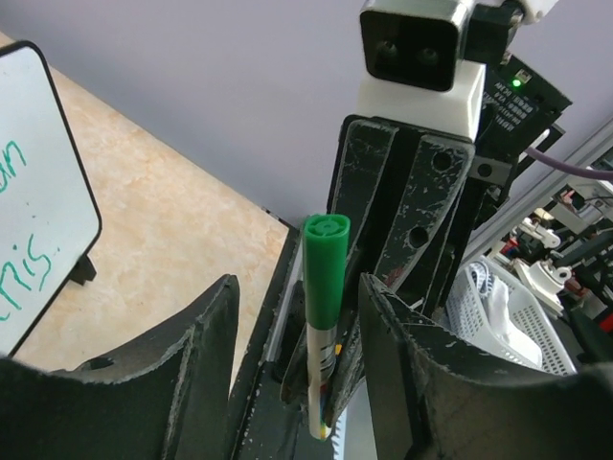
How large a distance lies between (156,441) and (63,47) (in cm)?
89.4

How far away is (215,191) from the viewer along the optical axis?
73.5 cm

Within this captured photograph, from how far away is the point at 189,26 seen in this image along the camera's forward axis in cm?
70.7

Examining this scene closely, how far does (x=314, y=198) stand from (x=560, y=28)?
1.609 ft

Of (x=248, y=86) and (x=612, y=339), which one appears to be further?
(x=612, y=339)

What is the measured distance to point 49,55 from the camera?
0.766 m

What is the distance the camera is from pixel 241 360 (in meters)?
0.511

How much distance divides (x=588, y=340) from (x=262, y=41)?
3.422 meters

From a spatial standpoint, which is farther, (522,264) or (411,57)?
(522,264)

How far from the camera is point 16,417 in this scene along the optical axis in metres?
0.036

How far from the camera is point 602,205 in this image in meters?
0.931

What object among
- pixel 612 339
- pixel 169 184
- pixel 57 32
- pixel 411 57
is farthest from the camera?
pixel 612 339

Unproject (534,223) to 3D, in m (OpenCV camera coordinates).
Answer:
(0.720, -0.020, 1.314)

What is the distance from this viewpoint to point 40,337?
1.260ft

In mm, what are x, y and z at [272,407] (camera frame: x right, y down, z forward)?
(-40, 208, 482)

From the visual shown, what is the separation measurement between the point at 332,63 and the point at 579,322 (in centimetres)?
351.1

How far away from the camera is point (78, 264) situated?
1.405ft

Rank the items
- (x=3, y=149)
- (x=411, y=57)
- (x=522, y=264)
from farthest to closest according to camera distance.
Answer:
1. (x=522, y=264)
2. (x=3, y=149)
3. (x=411, y=57)

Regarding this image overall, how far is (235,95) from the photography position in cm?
75.5

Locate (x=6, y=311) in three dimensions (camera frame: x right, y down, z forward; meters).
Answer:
(-0.245, 0.067, 0.328)

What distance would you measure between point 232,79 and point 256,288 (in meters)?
0.384

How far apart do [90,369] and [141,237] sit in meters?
0.518

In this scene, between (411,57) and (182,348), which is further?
(411,57)
